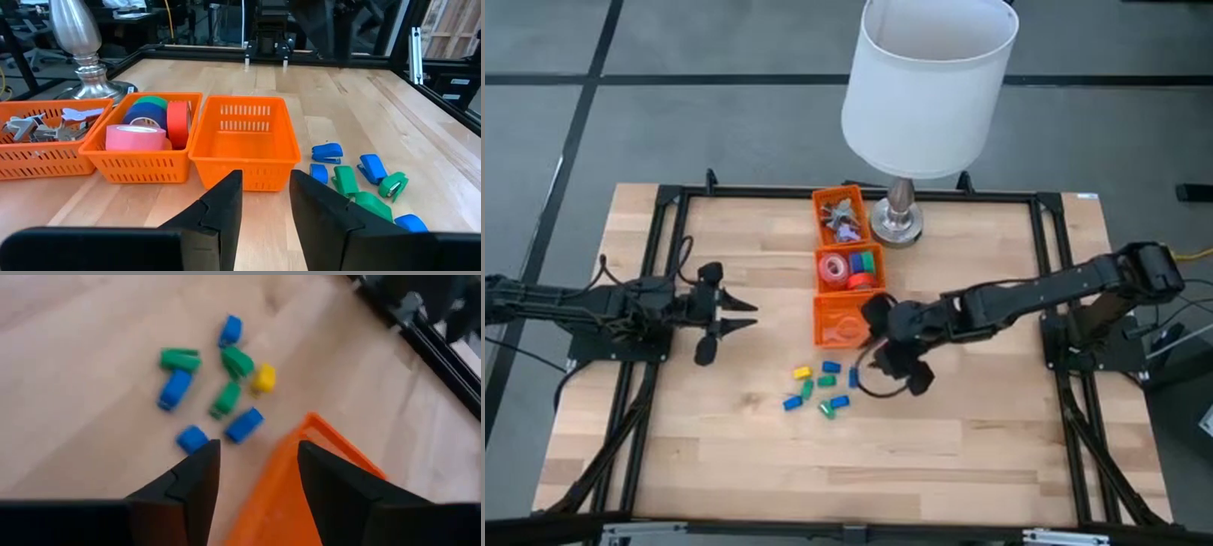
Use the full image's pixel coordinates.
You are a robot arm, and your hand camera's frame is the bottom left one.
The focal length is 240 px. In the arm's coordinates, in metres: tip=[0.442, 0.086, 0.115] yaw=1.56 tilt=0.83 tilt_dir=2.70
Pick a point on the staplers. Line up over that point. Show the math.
Staplers: pixel (228, 399)
Going straight down, the gripper lands at: (191, 479)
Error right in the picture ≈ 0.023 m
Error up in the picture ≈ 0.072 m
Picture right, in the arm's axes = (cos(yaw), sin(yaw)) = (cos(1.56), sin(1.56)) = (0.011, 1.000)
Picture up, in the arm's axes = (-sin(yaw), cos(yaw)) = (-1.000, 0.011)
Move = error right × picture right + error up × picture up = 0.023 × (0.011, 1.000) + 0.072 × (-1.000, 0.011) = (-0.072, 0.024) m
New position = tip + move = (0.442, 0.086) + (-0.072, 0.024) = (0.370, 0.110) m
Length of the move = √((-0.072)² + 0.024²) = 0.076 m
Lined up already (within 0.02 m)? 0.076 ≥ 0.02, so no
